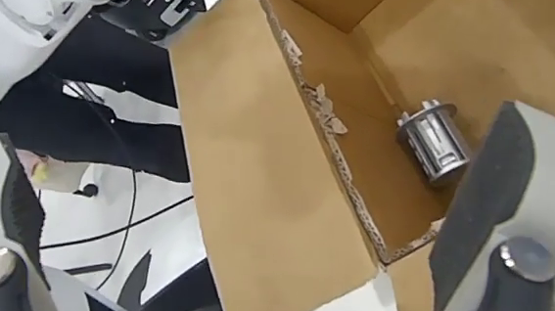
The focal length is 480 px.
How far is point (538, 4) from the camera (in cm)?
40.4
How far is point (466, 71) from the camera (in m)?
0.437
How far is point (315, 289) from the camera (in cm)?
29.8
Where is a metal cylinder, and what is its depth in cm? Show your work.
Position in the image: (432, 135)
Opposite edges: (415, 157), (457, 128)
Span in the image = √((457 − 415)² + (157 − 128)²) = 51 px
Physical span ≈ 4.2 cm
Depth = focal length × physical span / span in the image = 480 × 4.2 / 51 = 39.5 cm
